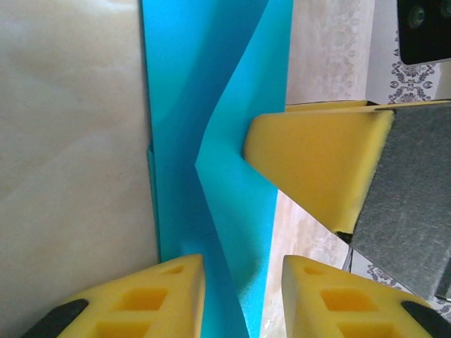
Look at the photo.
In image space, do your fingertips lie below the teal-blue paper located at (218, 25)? Yes
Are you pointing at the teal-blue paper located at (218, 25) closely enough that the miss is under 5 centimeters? No
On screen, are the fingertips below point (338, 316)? No
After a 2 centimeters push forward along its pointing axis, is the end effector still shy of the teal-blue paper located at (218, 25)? Yes
